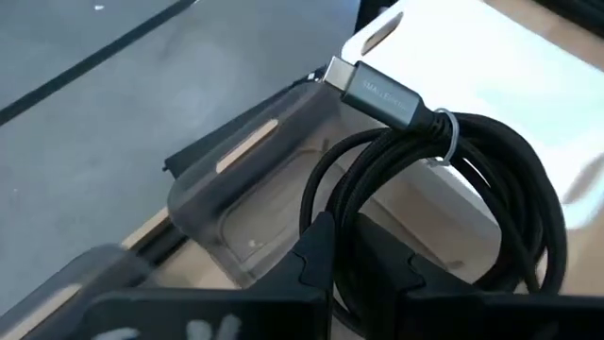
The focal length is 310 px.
Operator: camera to the grey metal plug @ (372, 90) distance pls
Reply in plain English.
Robot: The picture puts the grey metal plug @ (372, 90) at a depth of 8.7 cm.
Operator: What's the camera's distance to pixel (279, 61)? Reply in plain English.
Robot: Seen from the camera, pixel (279, 61) lies at a depth of 128.4 cm.
Operator: Is the distance from the camera to pixel (481, 75) smaller than the distance from the camera to pixel (485, 157)? Write 1 for yes and 0 for no.
Robot: 0
Operator: Please tell me the depth of pixel (398, 129) as seen from the camera. Reply in plain English.
Robot: Looking through the camera, pixel (398, 129) is about 9.1 cm away.
Operator: Where along the depth axis is pixel (451, 128), counting from the camera? Reply in plain English.
Robot: The camera sees pixel (451, 128) at a depth of 9.8 cm.
Operator: depth check: pixel (523, 47) vs pixel (178, 120), which is farther
Reply in plain English.
Robot: In terms of distance to the camera, between pixel (523, 47) and pixel (178, 120) the larger belongs to pixel (178, 120).
Operator: how far away is the grey metal plug @ (372, 90) from pixel (279, 61)
Reply in plain English.
Robot: distance from pixel (279, 61) to the grey metal plug @ (372, 90) is roughly 128.4 cm
